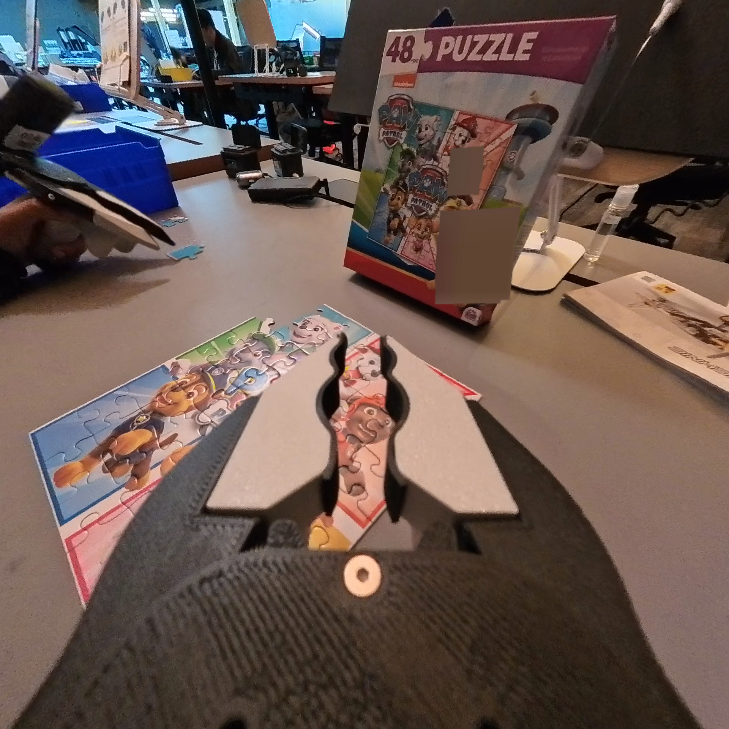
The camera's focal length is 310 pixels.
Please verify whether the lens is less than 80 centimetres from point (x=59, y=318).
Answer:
yes
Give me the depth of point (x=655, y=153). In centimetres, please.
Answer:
around 23 centimetres
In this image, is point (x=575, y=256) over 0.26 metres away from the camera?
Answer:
yes
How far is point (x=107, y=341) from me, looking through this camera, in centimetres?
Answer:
around 30 centimetres
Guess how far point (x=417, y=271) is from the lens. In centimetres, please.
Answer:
around 31 centimetres
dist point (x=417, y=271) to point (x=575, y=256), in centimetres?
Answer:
around 25 centimetres
